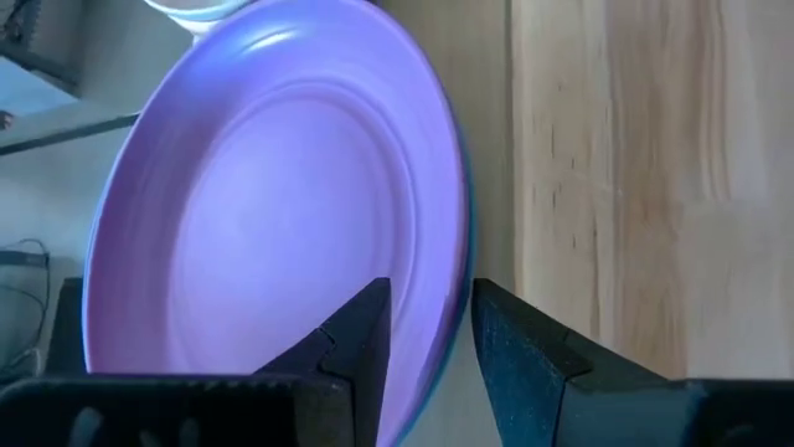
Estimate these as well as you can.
Q1. From the wrist camera view, is the purple plate seen at (285, 193) on the gripper's left side?
(A) Yes (B) No
A1. A

Q2. Compute the distance along the gripper's forward axis from the finger tips to the purple plate seen at (285, 193).
(A) 41 mm (B) 127 mm (C) 72 mm
A2. C

